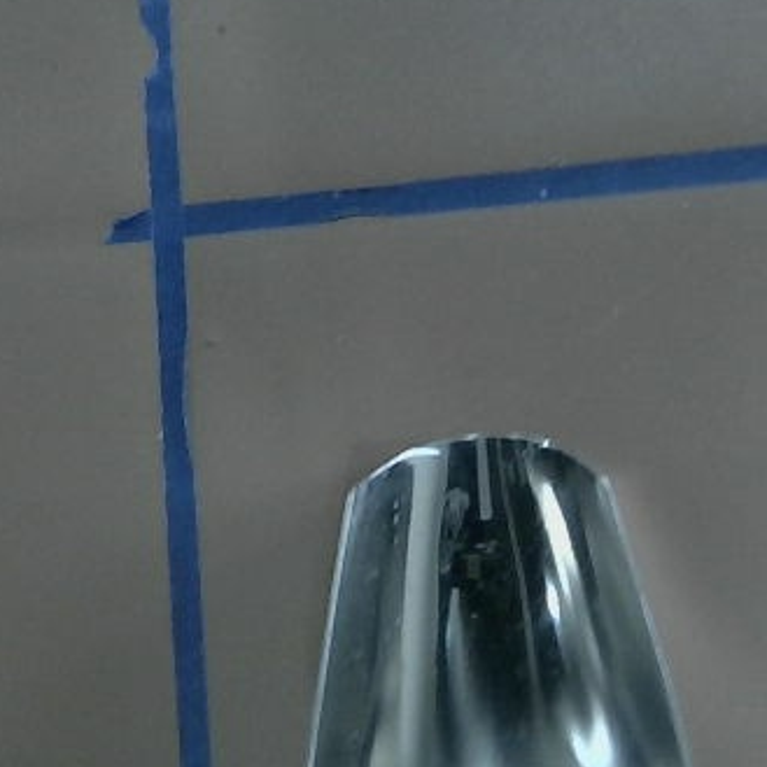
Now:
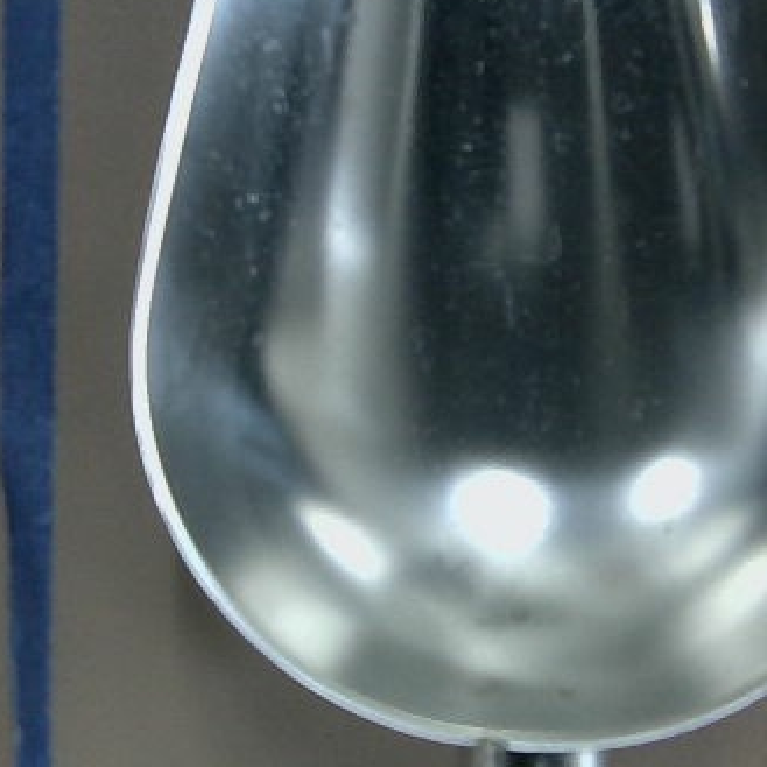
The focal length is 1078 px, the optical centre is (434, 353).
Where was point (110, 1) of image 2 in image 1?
[228, 603]
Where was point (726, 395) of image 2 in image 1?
out of view
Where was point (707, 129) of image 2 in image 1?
[554, 677]
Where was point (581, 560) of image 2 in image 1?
out of view
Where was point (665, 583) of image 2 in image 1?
out of view
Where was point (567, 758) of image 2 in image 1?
out of view
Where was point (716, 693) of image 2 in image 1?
out of view
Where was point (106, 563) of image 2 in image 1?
out of view
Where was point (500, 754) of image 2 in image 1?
out of view
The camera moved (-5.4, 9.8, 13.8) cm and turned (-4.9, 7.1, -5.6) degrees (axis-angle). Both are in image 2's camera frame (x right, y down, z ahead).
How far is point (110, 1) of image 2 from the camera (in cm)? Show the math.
Match in image 1: (228, 603)
Lens distortion: small
Corrected for the turn = (228, 603) rotated by (4.9, -7.1, 5.6) degrees = (70, 486)
Disparity in y = 486 − 1 = 485 px
Pixels from centre = 486 − 353 = 133 px
Depth = (focal length × move down − pixels from centre × move ahead) ÷ disparity = (1078 × 9.8 − 133 × 13.8) ÷ 485 = (10564.4 − 1835.4) ÷ 485 = 8729 ÷ 485 = 18.0 cm
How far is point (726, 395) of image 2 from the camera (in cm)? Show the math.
Match in image 1: out of view, so can't triangulate
Estimated depth ≈ 15.9 cm
